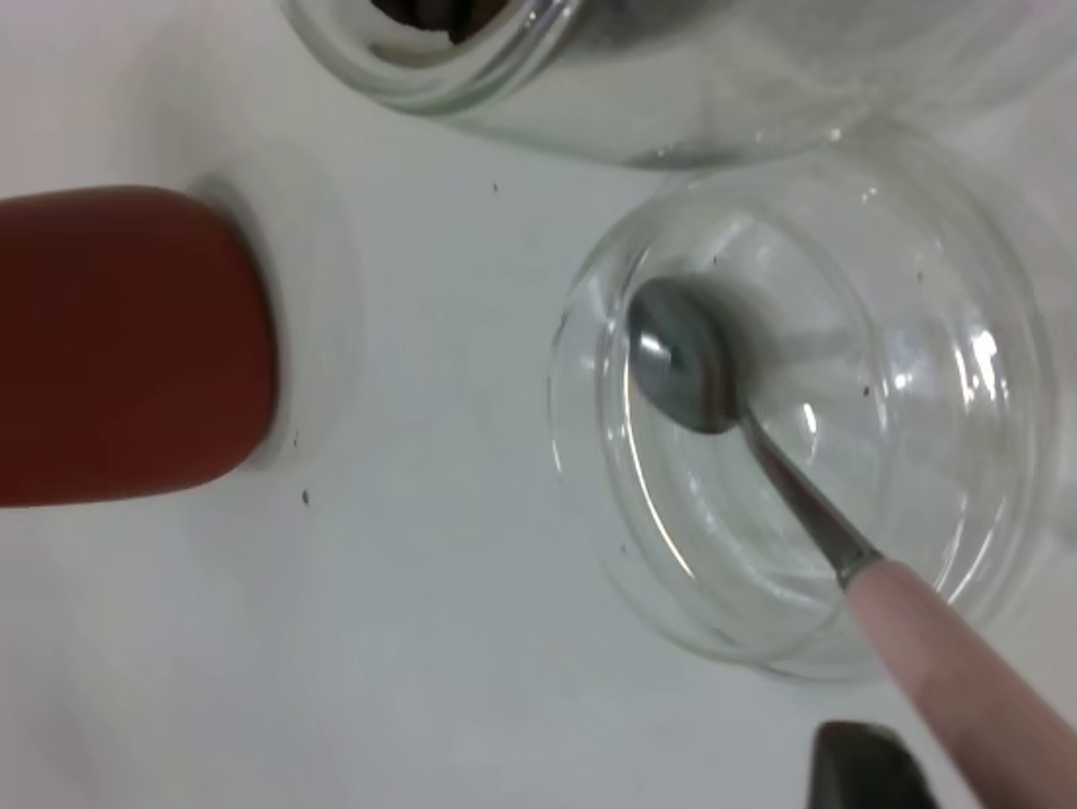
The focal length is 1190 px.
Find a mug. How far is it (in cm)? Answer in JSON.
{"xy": [102, 344], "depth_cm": 32.3}
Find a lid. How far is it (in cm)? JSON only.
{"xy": [1003, 354], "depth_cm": 17.2}
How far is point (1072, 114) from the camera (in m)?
0.158
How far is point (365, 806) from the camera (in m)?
0.373
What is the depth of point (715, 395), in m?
0.211
